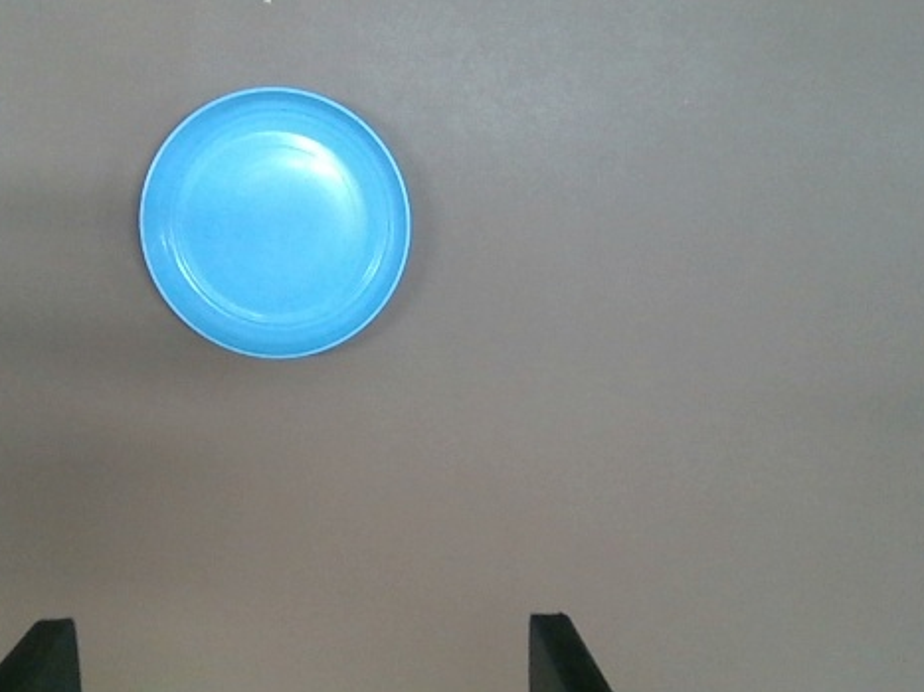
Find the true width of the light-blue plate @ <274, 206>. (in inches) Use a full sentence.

The span of the light-blue plate @ <274, 206> from edge to edge is 7.8 in.

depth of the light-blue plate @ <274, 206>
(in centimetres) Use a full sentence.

Along the camera's viewing axis, the light-blue plate @ <274, 206> is 56.8 cm out.

